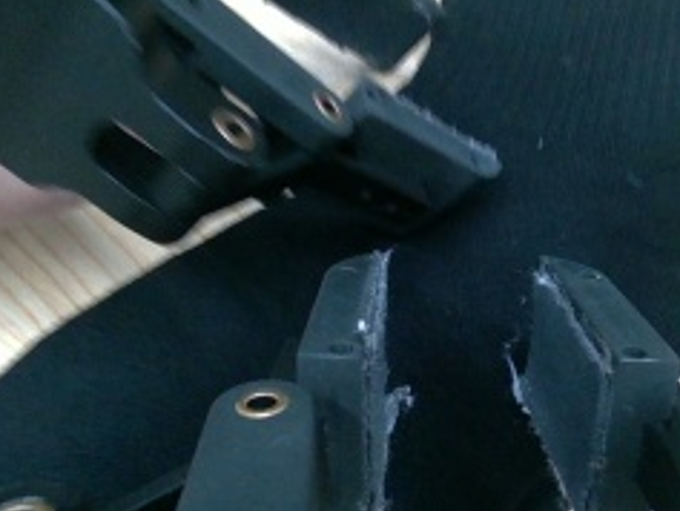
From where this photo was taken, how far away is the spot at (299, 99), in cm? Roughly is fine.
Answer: It's roughly 9 cm from the lens.
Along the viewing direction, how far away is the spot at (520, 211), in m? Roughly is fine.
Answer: Roughly 0.13 m from the viewpoint.
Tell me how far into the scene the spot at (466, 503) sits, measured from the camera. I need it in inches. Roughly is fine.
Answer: 4 in from the camera.
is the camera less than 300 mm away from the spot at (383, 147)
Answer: Yes
